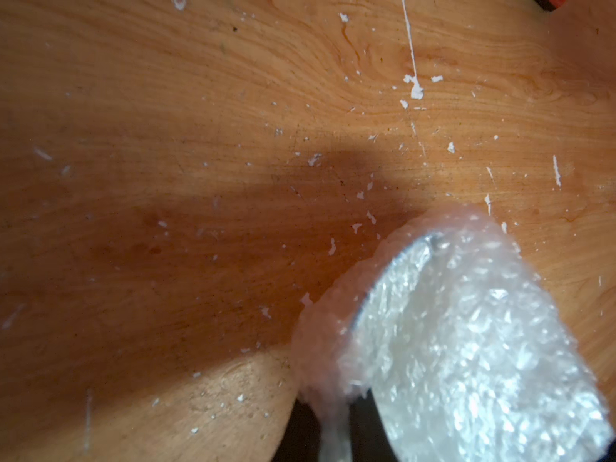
Depth estimate for point <263, 321>, please. I need it in m. Round it.
=> 0.13 meters
I'd like the distance from the camera to point <442, 148>. I need it in m. Round it.
=> 0.17 meters
What is the distance between the camera and point <30, 325> (m)? Round it.
=> 0.10 meters
What's the distance from my viewpoint to point <426, 144> (m)? Round it.
=> 0.16 meters
